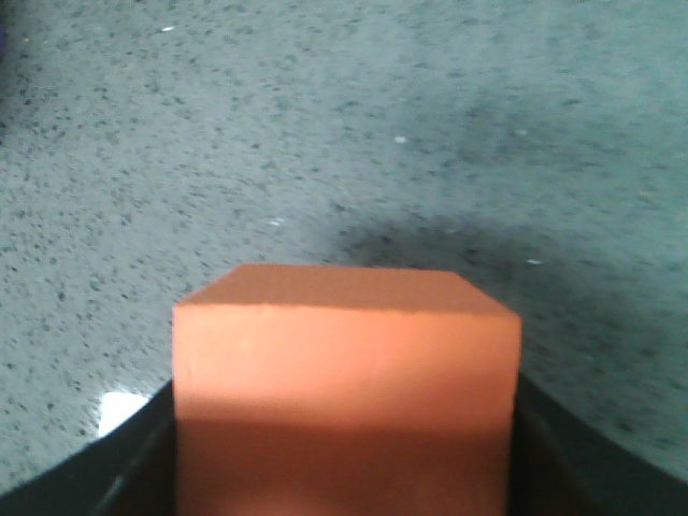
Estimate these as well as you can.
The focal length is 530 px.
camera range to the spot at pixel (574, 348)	7.8 in
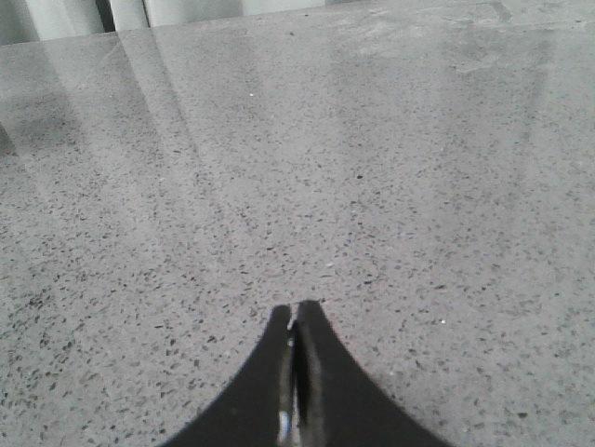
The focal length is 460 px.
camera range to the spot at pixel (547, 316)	6.6 in
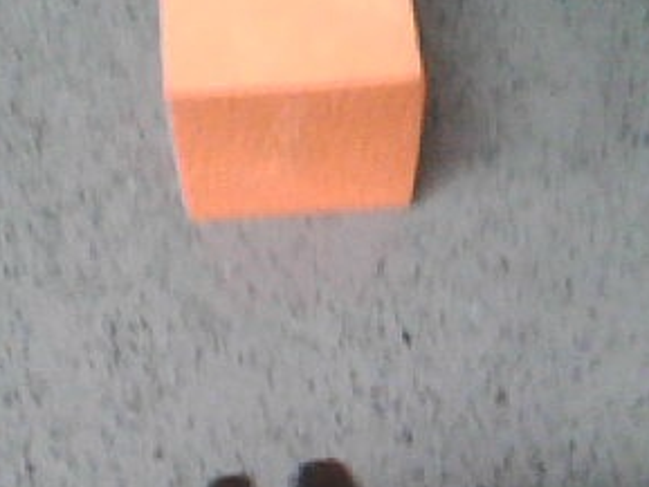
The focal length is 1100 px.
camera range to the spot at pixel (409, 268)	11.3 in
